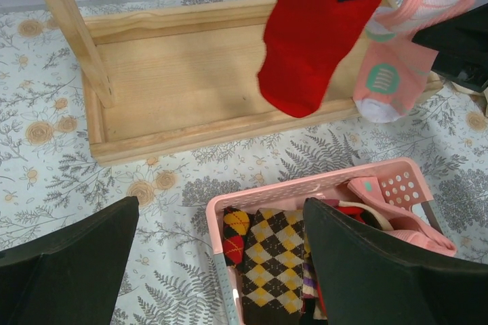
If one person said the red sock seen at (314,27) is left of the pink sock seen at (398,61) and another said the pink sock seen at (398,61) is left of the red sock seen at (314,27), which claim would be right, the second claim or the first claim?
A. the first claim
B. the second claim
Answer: A.
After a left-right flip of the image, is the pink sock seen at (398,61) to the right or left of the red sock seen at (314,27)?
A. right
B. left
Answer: B.
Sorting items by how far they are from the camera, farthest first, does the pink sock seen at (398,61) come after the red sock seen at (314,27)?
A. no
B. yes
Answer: A.
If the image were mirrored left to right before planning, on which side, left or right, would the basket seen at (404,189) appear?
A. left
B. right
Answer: A.
